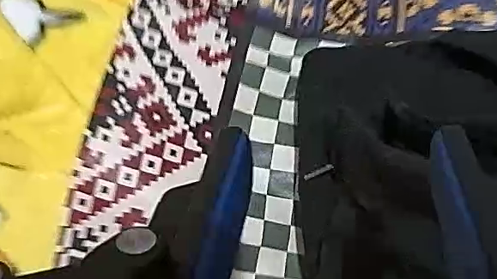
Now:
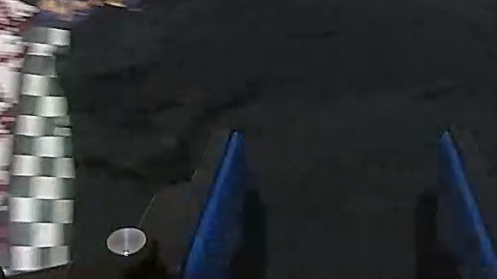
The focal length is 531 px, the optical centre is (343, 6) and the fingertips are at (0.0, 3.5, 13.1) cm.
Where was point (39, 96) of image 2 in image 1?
[248, 114]
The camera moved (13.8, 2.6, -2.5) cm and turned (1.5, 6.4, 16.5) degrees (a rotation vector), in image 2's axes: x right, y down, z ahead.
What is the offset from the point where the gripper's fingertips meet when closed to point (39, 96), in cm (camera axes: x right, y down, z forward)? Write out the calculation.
Match in image 1: (248, 114)
Lens distortion: too large to triangulate
Estimated depth: about 30.7 cm
Right of the camera: about -20.2 cm
Down from the camera: about 6.0 cm
From the fingertips = (right, down, depth) - fingertips = (-20.2, 6.0, 30.7) - (0.0, 3.5, 13.1) = (-20.2, 2.5, 17.6) cm
Between the fingers? no
